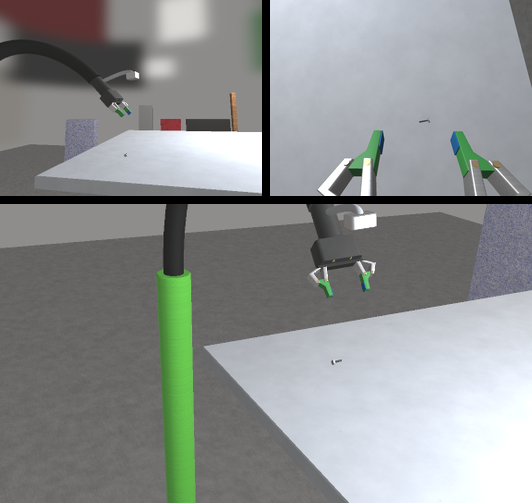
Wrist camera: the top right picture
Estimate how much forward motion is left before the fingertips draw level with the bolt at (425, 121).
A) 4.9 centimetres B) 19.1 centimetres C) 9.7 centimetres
C
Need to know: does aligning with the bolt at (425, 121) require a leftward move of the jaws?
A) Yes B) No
B
